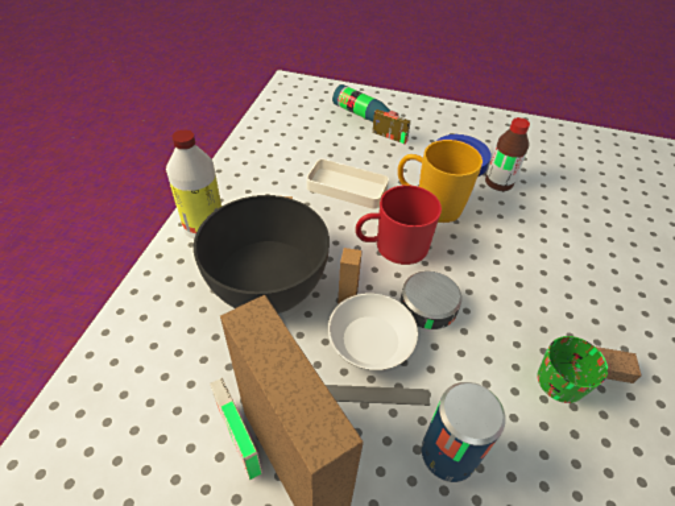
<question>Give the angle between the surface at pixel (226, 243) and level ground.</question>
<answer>roughly 68 deg</answer>
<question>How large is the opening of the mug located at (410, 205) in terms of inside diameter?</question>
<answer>roughly 8.7 cm</answer>
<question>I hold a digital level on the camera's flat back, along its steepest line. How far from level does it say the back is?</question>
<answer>roughly 42 deg</answer>
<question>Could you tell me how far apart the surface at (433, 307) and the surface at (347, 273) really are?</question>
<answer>roughly 12.9 cm</answer>
